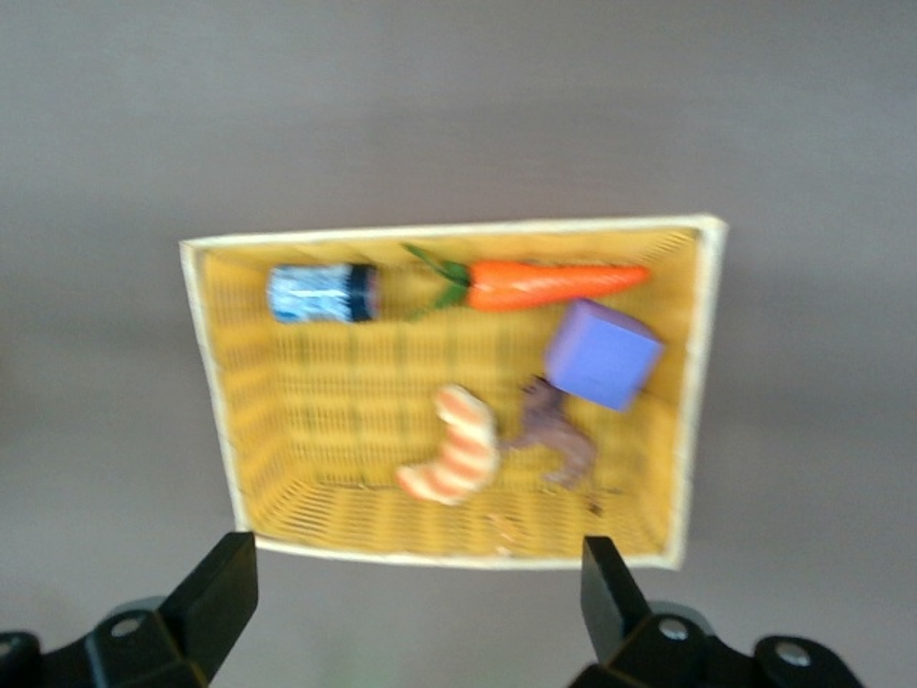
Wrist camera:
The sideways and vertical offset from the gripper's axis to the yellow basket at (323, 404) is 114 millimeters left and 35 millimeters down.
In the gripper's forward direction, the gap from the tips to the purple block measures 255 millimeters.
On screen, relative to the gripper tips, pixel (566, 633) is lower.
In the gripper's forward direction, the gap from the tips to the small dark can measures 275 millimeters.
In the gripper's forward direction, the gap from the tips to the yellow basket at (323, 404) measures 347 millimeters.
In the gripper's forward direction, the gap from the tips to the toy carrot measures 273 millimeters.
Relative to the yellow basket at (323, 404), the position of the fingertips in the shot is lower.
